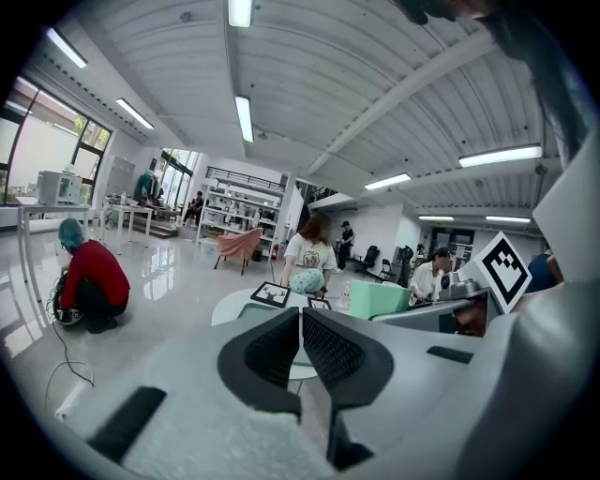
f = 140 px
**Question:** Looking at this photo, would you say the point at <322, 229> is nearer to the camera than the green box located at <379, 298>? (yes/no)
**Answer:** no

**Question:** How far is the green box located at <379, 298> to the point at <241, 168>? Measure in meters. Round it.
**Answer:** 5.93 meters

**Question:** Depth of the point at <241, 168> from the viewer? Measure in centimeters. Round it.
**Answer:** 485 centimeters

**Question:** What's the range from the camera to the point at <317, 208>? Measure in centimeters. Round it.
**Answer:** 569 centimeters

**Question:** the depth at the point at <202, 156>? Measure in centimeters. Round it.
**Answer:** 440 centimeters

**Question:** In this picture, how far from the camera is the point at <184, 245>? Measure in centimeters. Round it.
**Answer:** 279 centimeters

